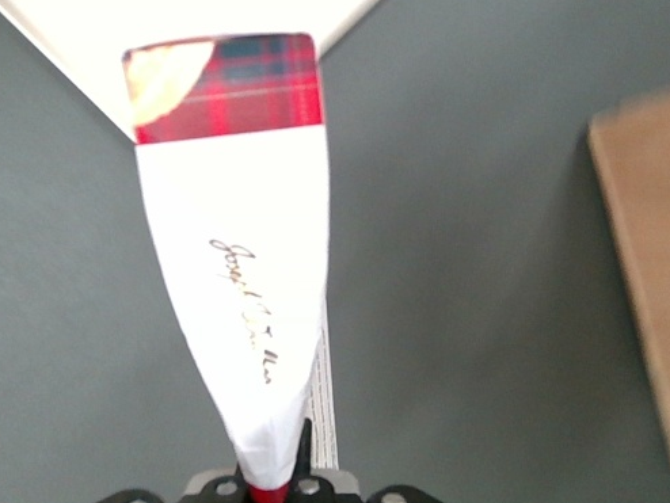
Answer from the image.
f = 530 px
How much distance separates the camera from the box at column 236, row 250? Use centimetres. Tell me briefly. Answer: The box at column 236, row 250 sits 10.9 centimetres from the camera.
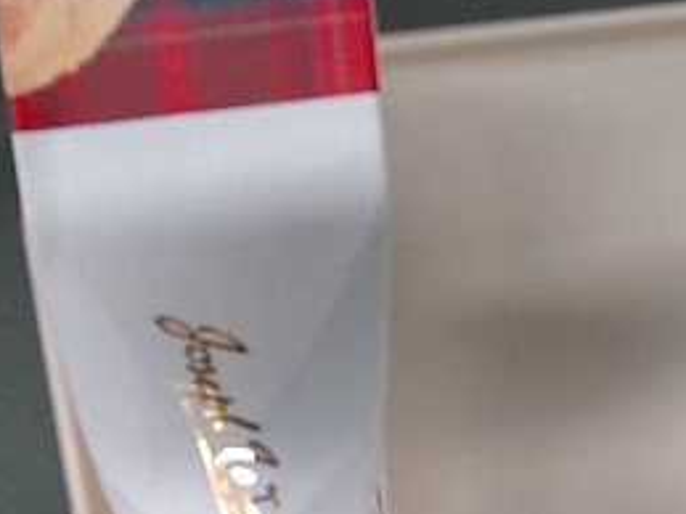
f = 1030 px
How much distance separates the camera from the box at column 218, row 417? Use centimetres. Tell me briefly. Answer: The box at column 218, row 417 sits 11.0 centimetres from the camera.
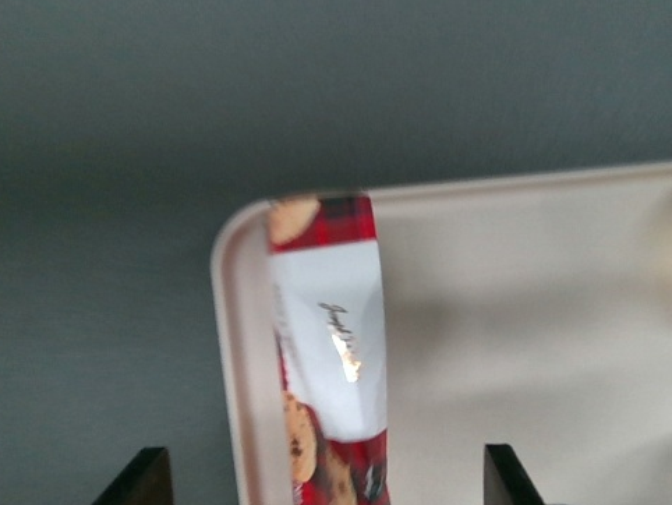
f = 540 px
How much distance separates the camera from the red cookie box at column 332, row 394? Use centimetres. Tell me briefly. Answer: The red cookie box at column 332, row 394 sits 20.0 centimetres from the camera.
